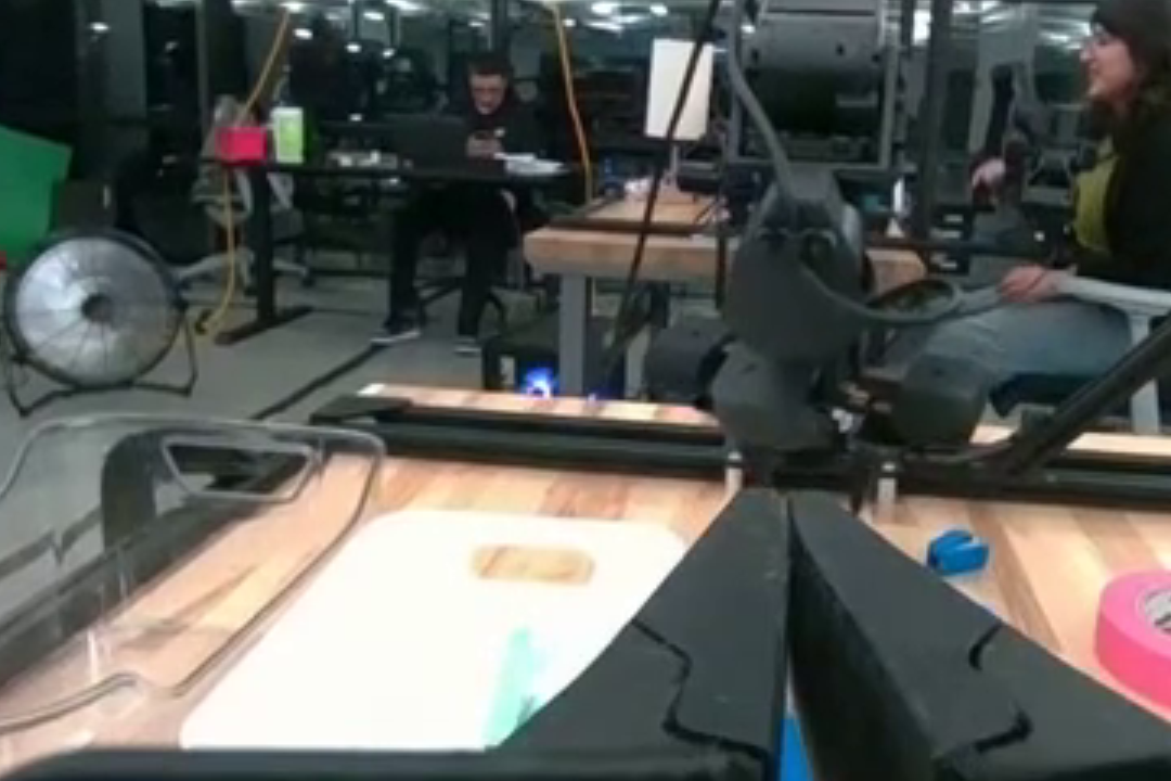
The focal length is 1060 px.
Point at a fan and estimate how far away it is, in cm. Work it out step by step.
Pixel: (92, 304)
Edge pixels: (3, 329), (184, 304)
Size in pixels = √((184 − 3)² + (329 − 304)²) = 183 px
Physical size ≈ 57.2 cm
Distance = focal length × physical size ÷ size in pixels = 1060 × 57.2 ÷ 183 = 331.3 cm
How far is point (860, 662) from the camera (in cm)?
7.5
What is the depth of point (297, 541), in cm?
63.2
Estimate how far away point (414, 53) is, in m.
4.53
